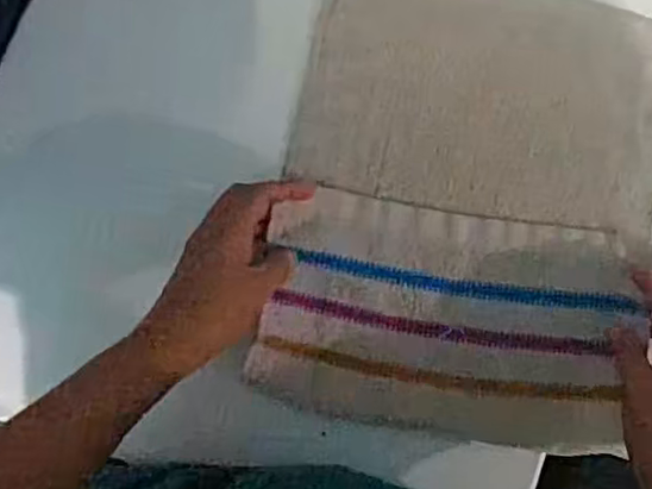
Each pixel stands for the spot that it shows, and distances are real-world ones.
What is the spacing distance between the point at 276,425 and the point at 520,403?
0.552 feet

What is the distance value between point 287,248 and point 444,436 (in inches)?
6.79

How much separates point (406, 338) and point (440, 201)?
0.099m

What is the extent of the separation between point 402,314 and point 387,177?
9.7cm

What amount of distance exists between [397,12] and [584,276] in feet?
0.764

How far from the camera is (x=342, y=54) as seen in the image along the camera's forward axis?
527mm

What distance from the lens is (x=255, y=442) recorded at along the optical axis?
50.1 cm

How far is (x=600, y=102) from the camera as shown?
50.0 centimetres

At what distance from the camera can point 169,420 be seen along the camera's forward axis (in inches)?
18.86

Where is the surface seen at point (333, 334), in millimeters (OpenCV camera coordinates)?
(9, 62, 511)

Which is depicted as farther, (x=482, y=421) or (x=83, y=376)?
(x=482, y=421)

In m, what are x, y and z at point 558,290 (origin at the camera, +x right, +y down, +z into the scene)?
(0.164, 0.033, 0.493)

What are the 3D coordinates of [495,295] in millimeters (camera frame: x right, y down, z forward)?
(121, 36, 503)

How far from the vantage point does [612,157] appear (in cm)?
49.7

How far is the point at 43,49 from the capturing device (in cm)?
55.7

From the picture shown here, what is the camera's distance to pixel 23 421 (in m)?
0.397

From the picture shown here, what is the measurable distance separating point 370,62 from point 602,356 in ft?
0.871

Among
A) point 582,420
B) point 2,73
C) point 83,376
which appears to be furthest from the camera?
point 2,73

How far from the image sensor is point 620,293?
48.0 cm

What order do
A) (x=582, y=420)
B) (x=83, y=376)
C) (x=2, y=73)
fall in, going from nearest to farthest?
1. (x=83, y=376)
2. (x=582, y=420)
3. (x=2, y=73)

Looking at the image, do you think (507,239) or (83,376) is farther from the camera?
(507,239)

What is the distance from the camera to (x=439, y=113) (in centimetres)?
51.7

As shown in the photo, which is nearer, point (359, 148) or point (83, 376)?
point (83, 376)
